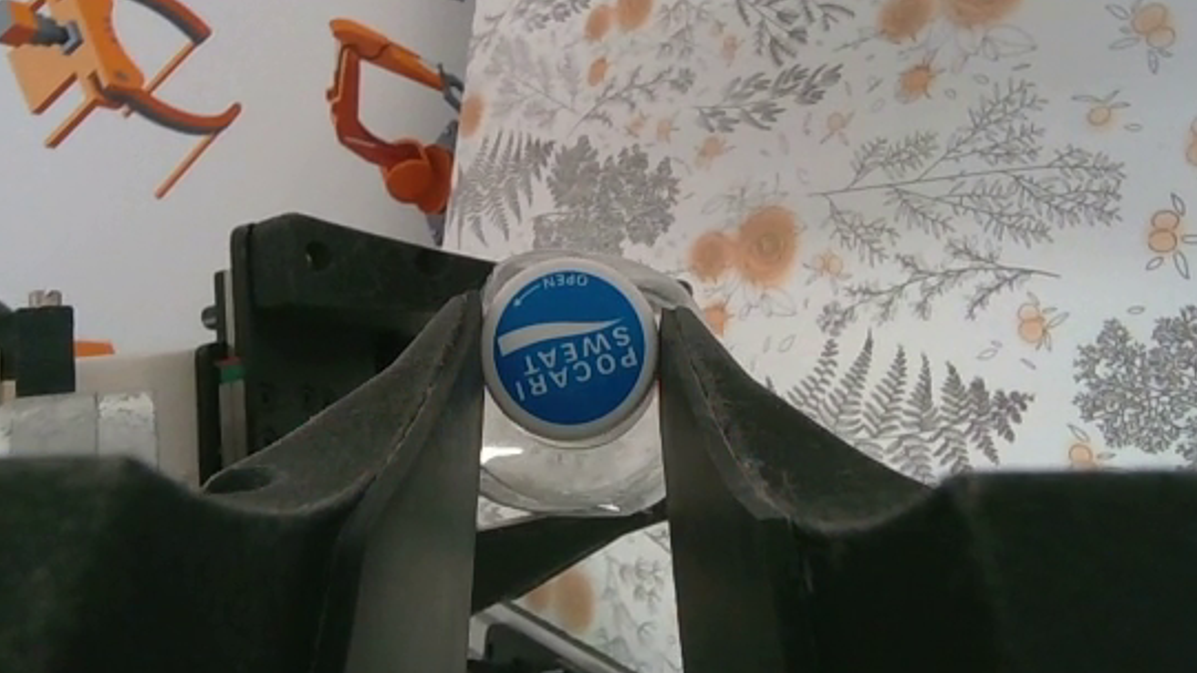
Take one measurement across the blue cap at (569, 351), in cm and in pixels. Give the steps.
Real size: about 2.7 cm
Endpoints: (564, 442), (575, 260)
Size in pixels = sqrt((575 - 564)^2 + (442 - 260)^2) = 182 px
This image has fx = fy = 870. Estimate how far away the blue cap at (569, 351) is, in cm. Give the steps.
Depth = focal length * real size / size in pixels = 870 * 2.7 / 182 = 12.9 cm
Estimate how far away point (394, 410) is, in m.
0.095
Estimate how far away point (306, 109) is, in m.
0.772
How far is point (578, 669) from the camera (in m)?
0.541
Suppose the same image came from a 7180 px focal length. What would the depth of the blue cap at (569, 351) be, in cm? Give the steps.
Depth = focal length * real size / size in pixels = 7180 * 2.7 / 182 = 106.5 cm
